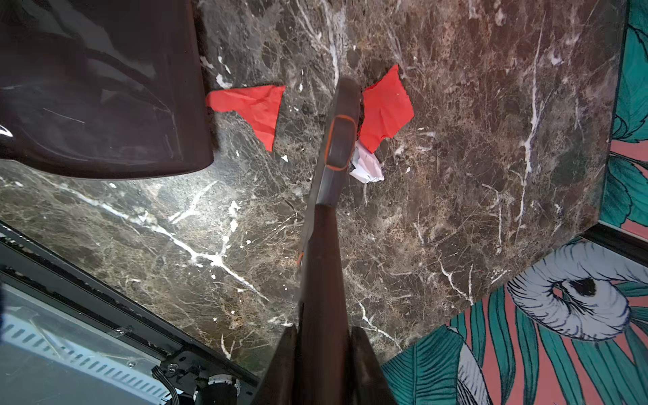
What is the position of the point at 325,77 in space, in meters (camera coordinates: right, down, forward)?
(0.005, -0.129, 0.235)

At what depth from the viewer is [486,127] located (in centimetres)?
30.6

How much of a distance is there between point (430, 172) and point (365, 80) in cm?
15.0

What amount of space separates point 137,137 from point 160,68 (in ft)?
0.20

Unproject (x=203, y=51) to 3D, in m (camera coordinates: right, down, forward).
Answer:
(-0.105, -0.133, 0.202)

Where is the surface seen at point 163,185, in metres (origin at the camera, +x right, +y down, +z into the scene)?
(-0.167, -0.025, 0.240)

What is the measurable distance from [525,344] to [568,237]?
0.22 meters

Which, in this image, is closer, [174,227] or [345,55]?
[345,55]

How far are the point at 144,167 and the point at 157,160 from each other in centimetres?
1.3

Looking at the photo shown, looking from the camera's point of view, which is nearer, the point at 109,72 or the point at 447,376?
the point at 109,72

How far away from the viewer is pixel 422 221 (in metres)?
0.35

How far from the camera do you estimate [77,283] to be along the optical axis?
10.33 inches

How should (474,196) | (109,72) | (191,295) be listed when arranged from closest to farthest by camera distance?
1. (109,72)
2. (191,295)
3. (474,196)

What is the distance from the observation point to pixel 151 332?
314 mm

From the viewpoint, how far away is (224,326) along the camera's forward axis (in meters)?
0.34

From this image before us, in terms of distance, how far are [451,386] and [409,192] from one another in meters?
0.41

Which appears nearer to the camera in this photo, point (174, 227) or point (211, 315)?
point (174, 227)

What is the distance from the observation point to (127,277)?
0.27 metres

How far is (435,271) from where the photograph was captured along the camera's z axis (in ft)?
1.33

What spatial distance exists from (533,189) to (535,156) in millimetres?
60

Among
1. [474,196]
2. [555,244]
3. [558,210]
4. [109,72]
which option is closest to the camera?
[109,72]

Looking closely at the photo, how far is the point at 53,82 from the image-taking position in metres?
0.17

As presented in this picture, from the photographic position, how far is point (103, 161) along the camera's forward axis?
0.20 metres
